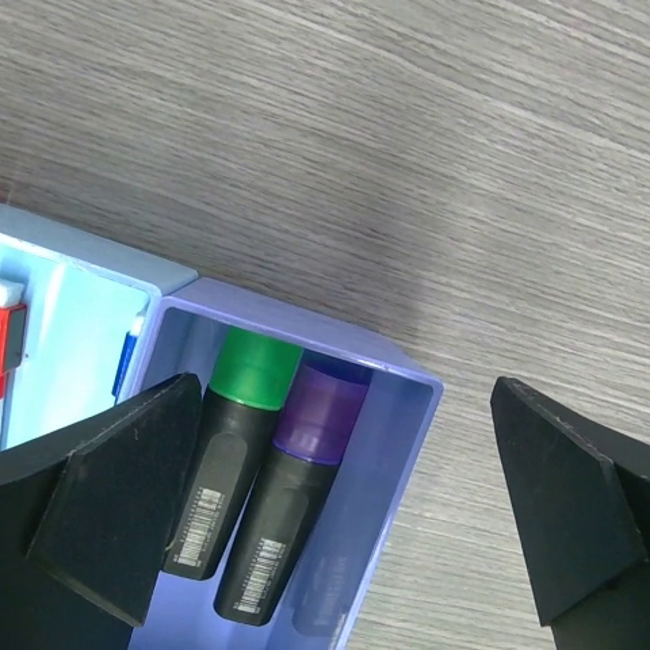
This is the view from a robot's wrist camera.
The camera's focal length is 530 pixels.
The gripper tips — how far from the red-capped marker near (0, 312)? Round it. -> 12cm.
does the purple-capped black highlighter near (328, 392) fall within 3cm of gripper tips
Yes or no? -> Yes.
